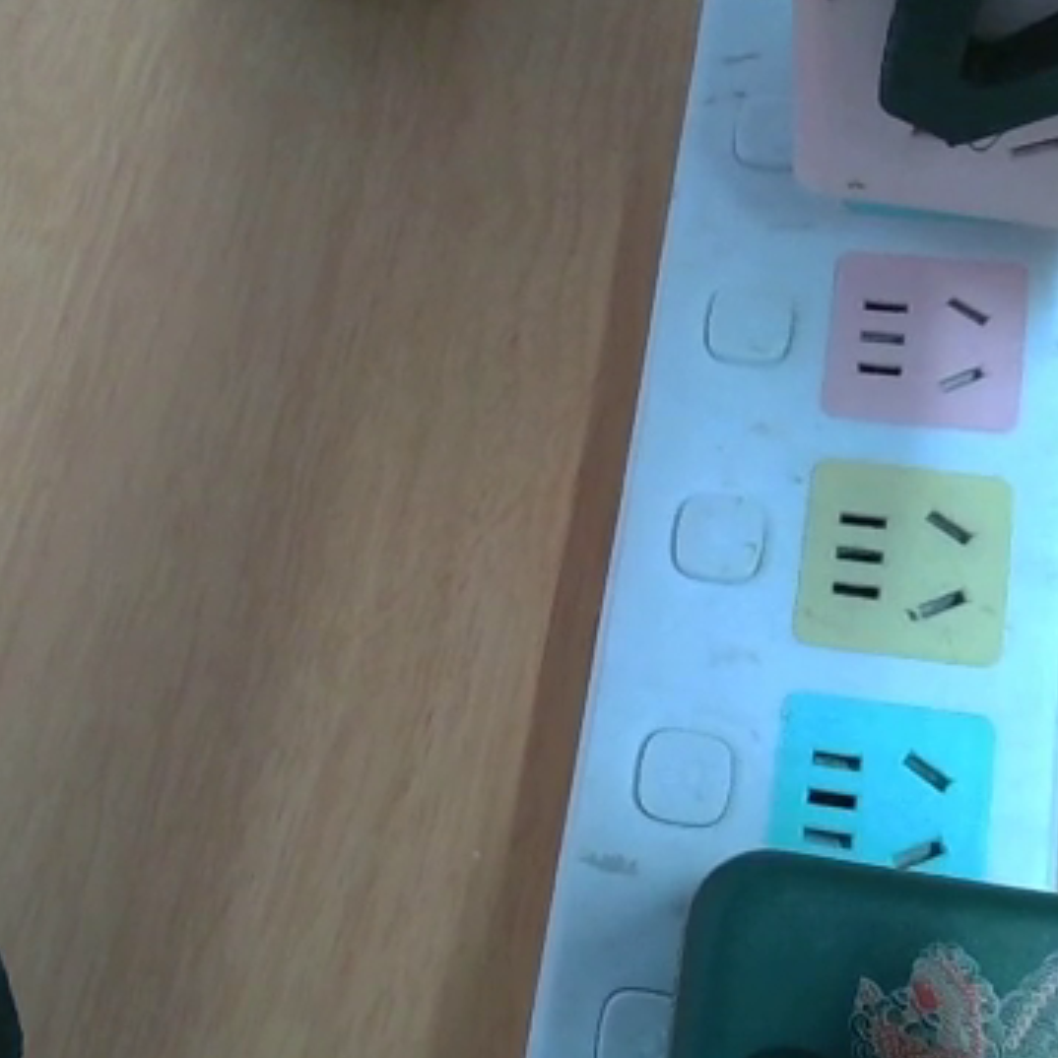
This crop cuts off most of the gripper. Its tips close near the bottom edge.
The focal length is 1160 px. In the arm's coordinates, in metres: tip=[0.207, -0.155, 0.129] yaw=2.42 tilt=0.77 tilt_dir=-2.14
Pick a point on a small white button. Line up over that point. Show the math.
Small white button: pixel (684, 775)
Going straight down, the gripper lands at: (643, 987)
Error right in the picture ≈ 0.007 m
Error up in the picture ≈ 0.033 m
Picture right, in the arm's axes = (cos(yaw), sin(yaw)) = (cos(2.42), sin(2.42)) = (-0.751, 0.661)
Picture up, in the arm's axes = (-sin(yaw), cos(yaw)) = (-0.661, -0.751)
Move = error right · picture right + error up · picture up = 0.007 · (-0.751, 0.661) + 0.033 · (-0.661, -0.751) = (-0.027, -0.020) m
New position = tip + move = (0.207, -0.155) + (-0.027, -0.020) = (0.180, -0.175) m
Length of the move = √((-0.027)² + (-0.020)²) = 0.034 m
Lined up before moving (within 0.02 m)? 0.034 ≥ 0.02, so no
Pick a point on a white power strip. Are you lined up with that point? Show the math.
White power strip: pixel (769, 568)
Going straight down, the gripper lands at: (643, 987)
Error right in the picture ≈ 0.023 m
Error up in the picture ≈ 0.068 m
Picture right, in the arm's axes = (cos(yaw), sin(yaw)) = (cos(2.42), sin(2.42)) = (-0.751, 0.661)
Picture up, in the arm's axes = (-sin(yaw), cos(yaw)) = (-0.661, -0.751)
Move = error right · picture right + error up · picture up = 0.023 · (-0.751, 0.661) + 0.068 · (-0.661, -0.751) = (-0.062, -0.036) m
New position = tip + move = (0.207, -0.155) + (-0.062, -0.036) = (0.145, -0.191) m
Length of the move = √((-0.062)² + (-0.036)²) = 0.072 m
Lined up (within 0.02 m)? 0.072 ≥ 0.02, so no
